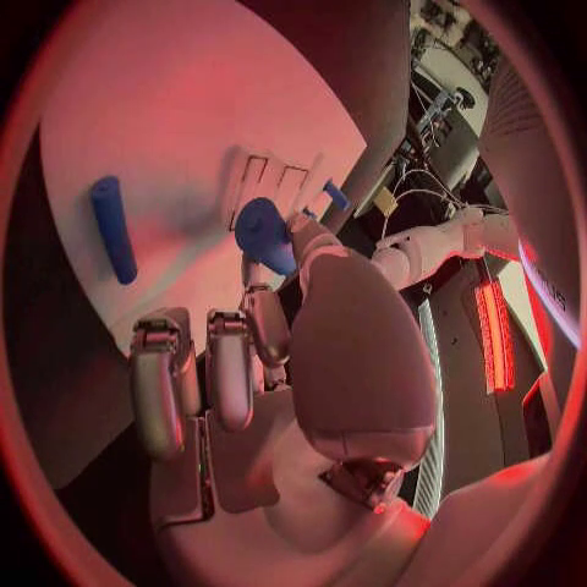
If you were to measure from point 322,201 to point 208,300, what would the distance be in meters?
0.22

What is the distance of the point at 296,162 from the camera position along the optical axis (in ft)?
0.48

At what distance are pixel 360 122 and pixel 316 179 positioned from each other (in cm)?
9.9

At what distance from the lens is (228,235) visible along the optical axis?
14.5 cm

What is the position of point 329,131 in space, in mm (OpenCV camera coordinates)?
(45, -142, 146)

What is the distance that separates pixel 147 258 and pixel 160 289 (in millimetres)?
33

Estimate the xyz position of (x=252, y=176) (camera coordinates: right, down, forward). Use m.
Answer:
(-0.025, -0.065, 0.103)

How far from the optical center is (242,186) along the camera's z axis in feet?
0.34

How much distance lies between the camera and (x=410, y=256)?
317 millimetres

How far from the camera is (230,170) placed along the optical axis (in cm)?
9.9

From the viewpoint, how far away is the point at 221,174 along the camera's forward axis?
96 mm

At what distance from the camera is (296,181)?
0.465ft

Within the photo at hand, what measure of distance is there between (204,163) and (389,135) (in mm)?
447

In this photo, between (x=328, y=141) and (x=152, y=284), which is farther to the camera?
(x=328, y=141)

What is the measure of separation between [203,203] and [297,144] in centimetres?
9.5

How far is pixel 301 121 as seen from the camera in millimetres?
111

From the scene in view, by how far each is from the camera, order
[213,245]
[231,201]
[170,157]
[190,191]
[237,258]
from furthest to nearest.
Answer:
[237,258] → [213,245] → [231,201] → [190,191] → [170,157]

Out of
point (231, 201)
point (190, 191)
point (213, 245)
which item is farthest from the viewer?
point (213, 245)

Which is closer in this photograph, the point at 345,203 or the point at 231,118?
the point at 231,118

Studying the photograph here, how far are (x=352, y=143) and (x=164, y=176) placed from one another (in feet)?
0.82

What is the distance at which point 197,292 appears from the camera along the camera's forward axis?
16.3 cm

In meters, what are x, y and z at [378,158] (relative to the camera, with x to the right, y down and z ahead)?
(0.244, -0.294, 0.355)

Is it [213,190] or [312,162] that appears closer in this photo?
[213,190]
